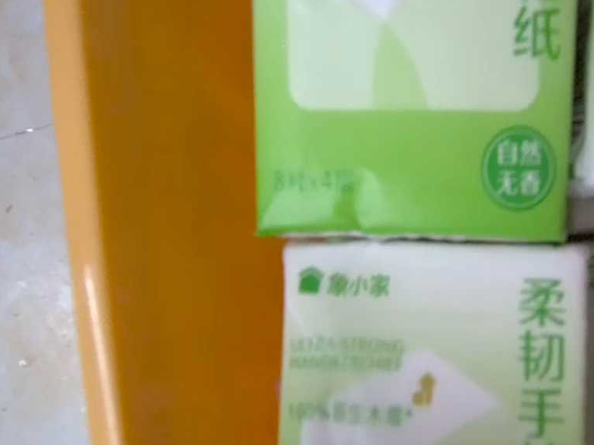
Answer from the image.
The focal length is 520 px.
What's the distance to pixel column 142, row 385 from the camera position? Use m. The camera is 0.09 m from pixel column 142, row 385.
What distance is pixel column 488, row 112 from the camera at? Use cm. It's about 8 cm away.
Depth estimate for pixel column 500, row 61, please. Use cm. Approximately 8 cm.
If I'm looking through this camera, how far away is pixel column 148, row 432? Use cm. The camera is 9 cm from pixel column 148, row 432.
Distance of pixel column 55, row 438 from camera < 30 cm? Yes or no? Yes
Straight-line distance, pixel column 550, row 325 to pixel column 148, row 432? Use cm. 7 cm
